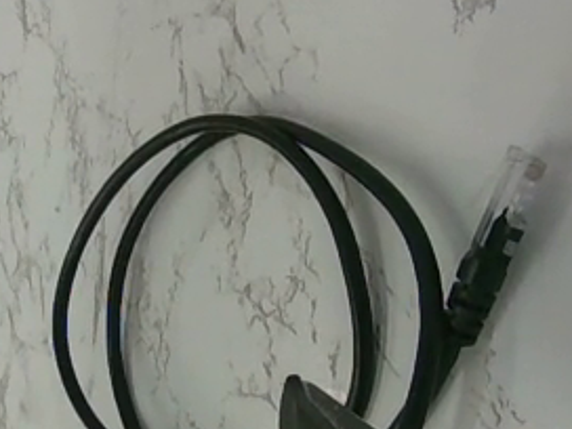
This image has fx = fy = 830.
distance the surface at [148, 257] and the surface at [55, 188]
Answer in meters. A rough figure will do. Digits only.
0.07
Distance of the surface at [461, 97] from the lens (meters)? A rough figure will do. Digits only.
0.22
which one closer to camera, the surface at [514, 158] or the surface at [192, 181]?
surface at [514, 158]
